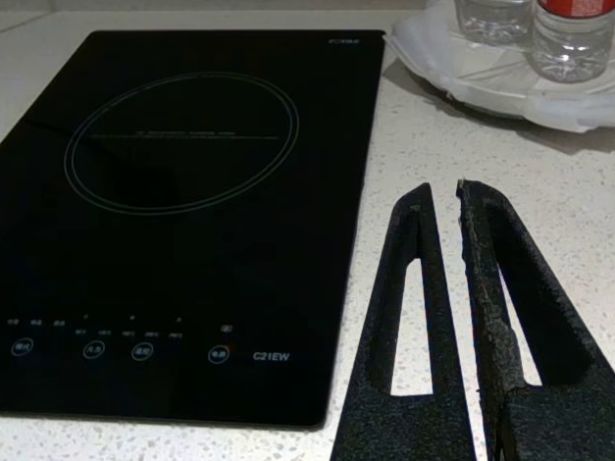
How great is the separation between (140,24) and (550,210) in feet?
1.57

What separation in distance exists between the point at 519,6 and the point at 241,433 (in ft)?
1.33

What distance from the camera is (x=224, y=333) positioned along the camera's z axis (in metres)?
0.40

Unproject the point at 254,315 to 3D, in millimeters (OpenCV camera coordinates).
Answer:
(-32, 53, 404)

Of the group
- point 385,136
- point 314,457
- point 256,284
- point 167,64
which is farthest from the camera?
point 167,64

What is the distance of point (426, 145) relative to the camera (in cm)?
50.3

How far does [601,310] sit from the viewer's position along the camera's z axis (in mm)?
373

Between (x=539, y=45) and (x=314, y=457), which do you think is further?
(x=539, y=45)

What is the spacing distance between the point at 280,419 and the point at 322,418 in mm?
23

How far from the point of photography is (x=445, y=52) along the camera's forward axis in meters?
0.53

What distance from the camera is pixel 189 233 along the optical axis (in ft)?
1.52

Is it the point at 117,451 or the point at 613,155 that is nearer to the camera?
the point at 117,451

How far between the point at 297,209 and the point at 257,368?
13.2 centimetres

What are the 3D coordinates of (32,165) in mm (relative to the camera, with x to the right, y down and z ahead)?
(-218, -53, 545)

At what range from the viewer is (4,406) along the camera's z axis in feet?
1.27

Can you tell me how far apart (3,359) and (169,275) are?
0.347 ft

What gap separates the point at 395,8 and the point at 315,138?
8.62 inches

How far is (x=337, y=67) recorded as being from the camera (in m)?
0.59

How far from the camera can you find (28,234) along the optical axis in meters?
0.49

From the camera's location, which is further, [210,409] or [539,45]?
[539,45]

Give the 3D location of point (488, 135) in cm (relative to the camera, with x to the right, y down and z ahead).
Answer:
(14.8, -7.7, 50.1)

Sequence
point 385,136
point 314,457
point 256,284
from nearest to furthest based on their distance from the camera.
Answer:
1. point 314,457
2. point 256,284
3. point 385,136

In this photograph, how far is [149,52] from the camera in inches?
25.59
